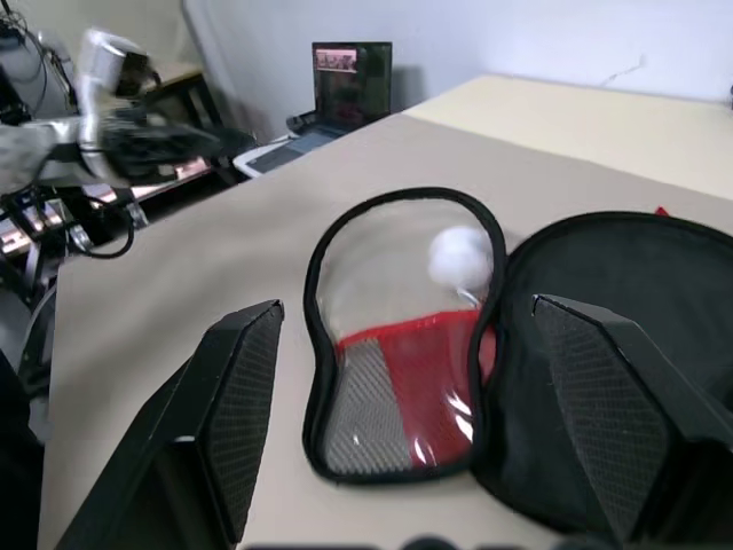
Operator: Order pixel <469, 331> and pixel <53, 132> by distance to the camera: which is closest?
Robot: Pixel <469, 331>
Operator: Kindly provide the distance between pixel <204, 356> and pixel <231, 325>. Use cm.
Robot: 1.0 cm
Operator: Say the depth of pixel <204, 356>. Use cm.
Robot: 7.4 cm
